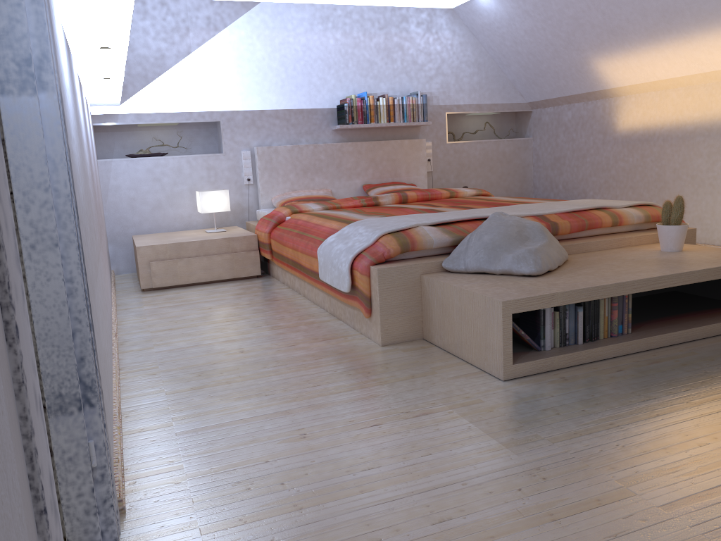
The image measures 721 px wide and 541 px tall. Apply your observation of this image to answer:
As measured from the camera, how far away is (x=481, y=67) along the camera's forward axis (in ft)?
20.3

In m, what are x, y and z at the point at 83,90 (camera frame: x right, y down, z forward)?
(-1.55, -1.01, 3.50)

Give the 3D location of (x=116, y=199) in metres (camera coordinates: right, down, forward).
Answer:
(-2.01, -0.58, 5.14)

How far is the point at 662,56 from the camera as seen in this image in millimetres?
4671

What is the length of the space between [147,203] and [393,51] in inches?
104

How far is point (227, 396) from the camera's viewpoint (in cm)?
232

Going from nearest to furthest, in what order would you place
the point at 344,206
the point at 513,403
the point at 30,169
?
the point at 30,169 < the point at 513,403 < the point at 344,206

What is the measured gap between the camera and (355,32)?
5.68 m

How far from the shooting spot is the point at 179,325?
11.2 ft

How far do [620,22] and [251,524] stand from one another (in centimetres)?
460

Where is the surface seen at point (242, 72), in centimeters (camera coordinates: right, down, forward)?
(-101, -170, 536)

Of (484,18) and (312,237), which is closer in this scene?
(312,237)

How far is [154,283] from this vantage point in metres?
4.43

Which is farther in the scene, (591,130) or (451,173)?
(451,173)

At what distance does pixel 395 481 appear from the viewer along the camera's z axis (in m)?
1.65

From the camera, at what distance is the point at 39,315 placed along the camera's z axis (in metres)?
1.31

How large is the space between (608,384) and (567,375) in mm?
155

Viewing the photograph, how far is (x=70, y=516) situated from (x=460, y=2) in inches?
221

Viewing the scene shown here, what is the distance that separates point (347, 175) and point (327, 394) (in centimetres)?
370

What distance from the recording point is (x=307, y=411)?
2.14 metres

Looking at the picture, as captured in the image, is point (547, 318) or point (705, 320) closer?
point (547, 318)

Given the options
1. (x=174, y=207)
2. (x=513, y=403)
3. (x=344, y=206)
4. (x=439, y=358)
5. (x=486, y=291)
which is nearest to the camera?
(x=513, y=403)

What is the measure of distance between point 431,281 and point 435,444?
40.5 inches
